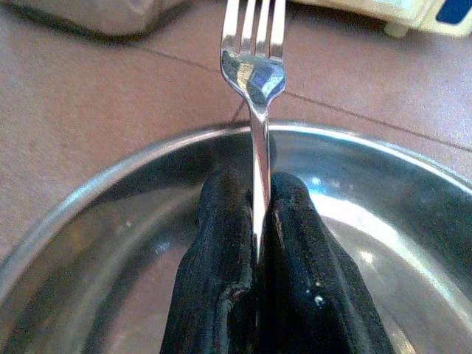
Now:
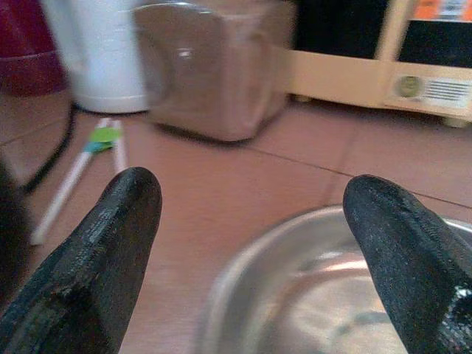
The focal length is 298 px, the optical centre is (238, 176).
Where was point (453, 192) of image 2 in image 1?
[382, 110]
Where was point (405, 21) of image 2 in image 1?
out of view
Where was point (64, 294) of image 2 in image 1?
on the gripper
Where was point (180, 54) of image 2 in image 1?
out of view
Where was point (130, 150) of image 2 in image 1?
out of view
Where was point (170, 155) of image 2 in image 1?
[19, 52]
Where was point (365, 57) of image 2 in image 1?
out of view
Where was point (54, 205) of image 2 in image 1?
out of view
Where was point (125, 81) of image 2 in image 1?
out of view
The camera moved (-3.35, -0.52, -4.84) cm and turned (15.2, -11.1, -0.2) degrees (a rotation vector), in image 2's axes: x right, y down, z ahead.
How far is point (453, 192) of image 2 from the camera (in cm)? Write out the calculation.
In image 1: (382, 110)
Lens distortion: small
With the camera's turn undone = (382, 110) rotated by (-15.2, 11.1, 0.2) degrees = (457, 188)
Shift in x = 457 - 453 = 4 px, too small to triangulate
Estimated depth ≈ 22.1 cm
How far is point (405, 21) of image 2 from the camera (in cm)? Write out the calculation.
In image 1: out of view, so can't triangulate
Estimated depth ≈ 24.1 cm
